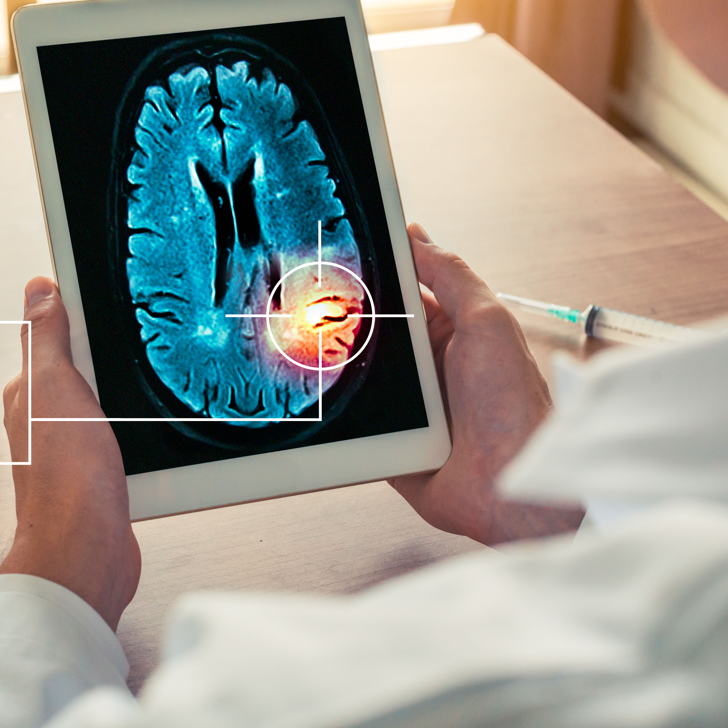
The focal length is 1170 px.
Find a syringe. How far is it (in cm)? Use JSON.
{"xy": [610, 322], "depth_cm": 61.5}
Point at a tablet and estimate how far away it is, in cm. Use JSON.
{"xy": [233, 241], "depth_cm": 55.0}
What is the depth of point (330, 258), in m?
0.553
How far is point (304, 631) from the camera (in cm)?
27.4
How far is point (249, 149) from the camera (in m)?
0.557
